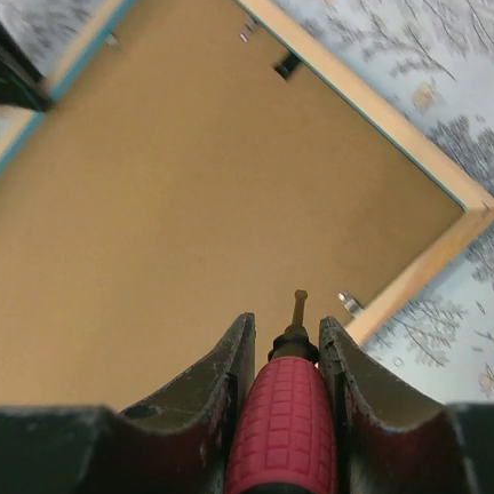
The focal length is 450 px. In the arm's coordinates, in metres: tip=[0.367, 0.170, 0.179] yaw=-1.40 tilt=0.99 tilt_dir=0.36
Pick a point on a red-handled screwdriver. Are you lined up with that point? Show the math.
Red-handled screwdriver: at (280, 471)
Going straight down, the gripper lands at: (286, 326)
Gap right in the picture ≈ 0.016 m
Gap up in the picture ≈ -0.024 m
Picture right, in the arm's axes = (cos(yaw), sin(yaw)) = (cos(-1.40), sin(-1.40)) = (0.170, -0.985)
Picture up, in the arm's axes = (-sin(yaw), cos(yaw)) = (0.985, 0.170)
Move = gap right * picture right + gap up * picture up = 0.016 * (0.170, -0.985) + (-0.024) * (0.985, 0.170) = (-0.021, -0.020) m
New position = tip + move = (0.367, 0.170) + (-0.021, -0.020) = (0.346, 0.150) m
Length of the move = sqrt((-0.021)^2 + (-0.020)^2) = 0.029 m
Lined up (within 0.02 m)? 0.029 >= 0.02, so no
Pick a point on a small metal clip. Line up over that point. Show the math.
Small metal clip: at (352, 305)
Going straight down, the gripper lands at: (286, 326)
Gap right in the picture ≈ 0.000 m
Gap up in the picture ≈ 0.007 m
Picture right, in the arm's axes = (cos(yaw), sin(yaw)) = (cos(-1.40), sin(-1.40)) = (0.170, -0.985)
Picture up, in the arm's axes = (-sin(yaw), cos(yaw)) = (0.985, 0.170)
Move = gap right * picture right + gap up * picture up = 0.000 * (0.170, -0.985) + 0.007 * (0.985, 0.170) = (0.007, 0.001) m
New position = tip + move = (0.367, 0.170) + (0.007, 0.001) = (0.374, 0.171) m
Length of the move = sqrt(0.007^2 + 0.001^2) = 0.007 m
Lined up to begin with (within 0.02 m)? 0.007 < 0.02, so yes
